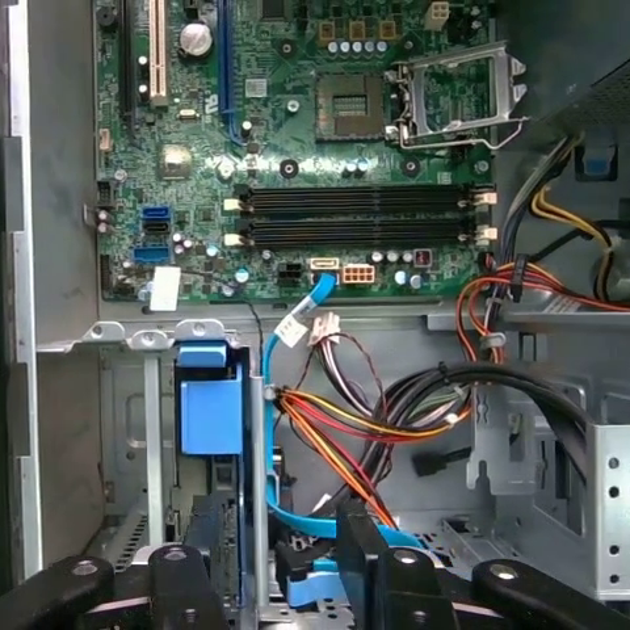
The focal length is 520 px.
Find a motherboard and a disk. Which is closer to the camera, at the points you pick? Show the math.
Motherboard: at (320, 131), depth ≈ 32.2 cm
Disk: at (211, 408), depth ≈ 18.5 cm
Comparison: 18.5 < 32.2
Answer: disk
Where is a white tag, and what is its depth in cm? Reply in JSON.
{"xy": [166, 288], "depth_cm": 26.7}
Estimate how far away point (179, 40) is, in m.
0.32
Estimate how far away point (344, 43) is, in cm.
31.4
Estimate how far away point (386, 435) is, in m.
0.27
